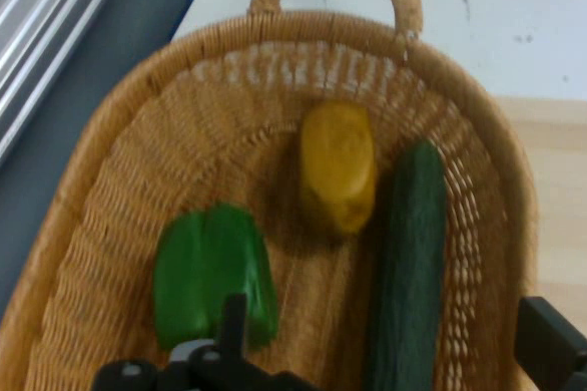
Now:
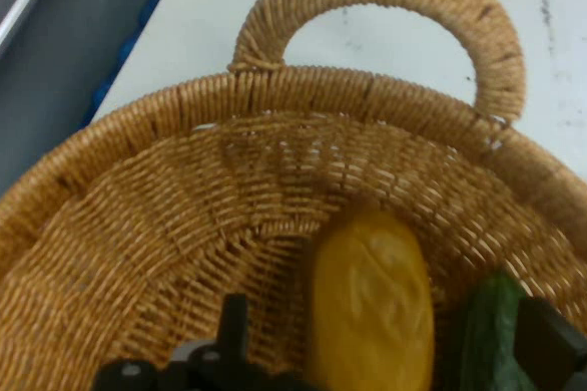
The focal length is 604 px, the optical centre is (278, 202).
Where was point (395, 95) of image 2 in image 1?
[348, 25]
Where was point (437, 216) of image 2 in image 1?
[383, 111]
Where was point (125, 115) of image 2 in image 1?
[186, 41]
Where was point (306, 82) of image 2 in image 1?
[294, 20]
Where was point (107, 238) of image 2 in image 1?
[172, 131]
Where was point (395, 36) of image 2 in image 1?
[358, 14]
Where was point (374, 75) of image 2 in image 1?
[335, 12]
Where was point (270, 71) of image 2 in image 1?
[272, 13]
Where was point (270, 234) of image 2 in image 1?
[276, 132]
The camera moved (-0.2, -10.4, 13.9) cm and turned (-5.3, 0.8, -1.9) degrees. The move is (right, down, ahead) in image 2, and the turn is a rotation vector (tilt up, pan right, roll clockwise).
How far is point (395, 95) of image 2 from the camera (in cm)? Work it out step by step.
Same point in image 1: (348, 25)
Lens distortion: small
Corrected for the turn = (348, 25) rotated by (5.3, -0.8, 1.9) degrees = (349, -35)
Shift in y = -35 - 95 = -130 px
Pixels from centre = -35 - 202 = -237 px
Depth = (focal length * move down - pixels from centre * move ahead) / shift = (604 * (-10.4) - (-237) * 13.9) / (-130) = (-6281.6 - (-3294.3)) / (-130) = -2987.3 / (-130) = 23.0 cm
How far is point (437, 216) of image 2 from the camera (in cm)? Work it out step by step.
Same point in image 1: (383, 111)
Lens distortion: small
Corrected for the turn = (383, 111) rotated by (5.3, -0.8, 1.9) degrees = (380, 57)
Shift in y = 57 - 216 = -159 px
Pixels from centre = 57 - 202 = -145 px
Depth = (focal length * move down - pixels from centre * move ahead) / shift = (604 * (-10.4) - (-145) * 13.9) / (-159) = (-6281.6 - (-2015.5)) / (-159) = -4266.1 / (-159) = 26.8 cm
